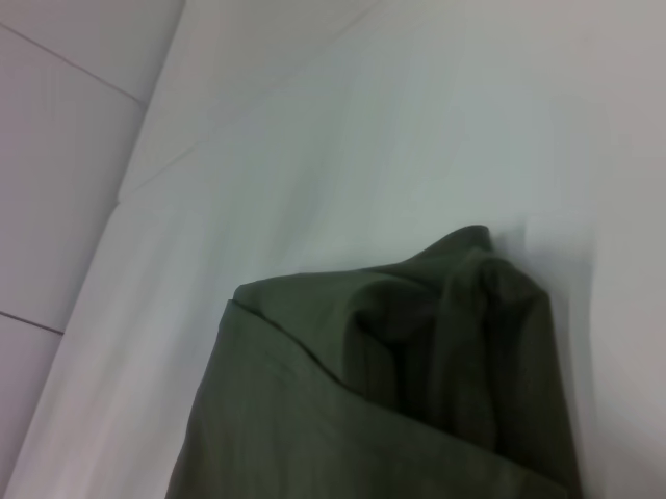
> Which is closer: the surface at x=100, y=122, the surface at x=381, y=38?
Of the surface at x=100, y=122 and the surface at x=381, y=38, the lower depth value goes to the surface at x=381, y=38.
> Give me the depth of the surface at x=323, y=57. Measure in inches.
Along the camera's viewing axis, the surface at x=323, y=57 is 21.4 in out.
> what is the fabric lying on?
a plain white surface
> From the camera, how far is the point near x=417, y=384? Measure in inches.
The depth of the point near x=417, y=384 is 10.5 in.
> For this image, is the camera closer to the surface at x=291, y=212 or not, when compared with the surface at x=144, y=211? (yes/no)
yes
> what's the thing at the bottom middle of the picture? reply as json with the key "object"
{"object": "dark green cloth"}
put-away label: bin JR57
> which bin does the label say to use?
JR57
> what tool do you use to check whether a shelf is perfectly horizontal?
a spirit level
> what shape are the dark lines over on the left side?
thin and straight
